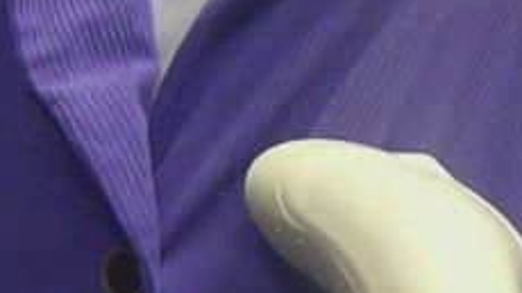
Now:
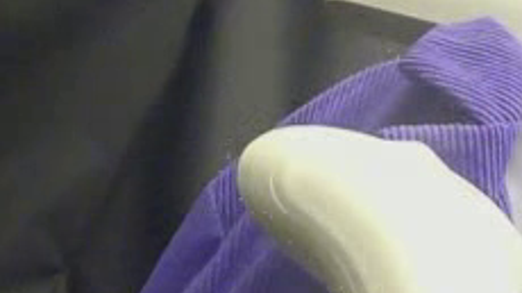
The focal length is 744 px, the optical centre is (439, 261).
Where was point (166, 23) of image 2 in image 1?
out of view
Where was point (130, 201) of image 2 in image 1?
out of view
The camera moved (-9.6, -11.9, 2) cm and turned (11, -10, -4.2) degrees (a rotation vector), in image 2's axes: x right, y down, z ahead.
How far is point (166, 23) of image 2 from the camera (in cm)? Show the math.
Same point in image 1: out of view, so can't triangulate
Estimated depth ≈ 95.7 cm
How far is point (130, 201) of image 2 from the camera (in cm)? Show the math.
Same point in image 1: out of view, so can't triangulate
Estimated depth ≈ 86.6 cm
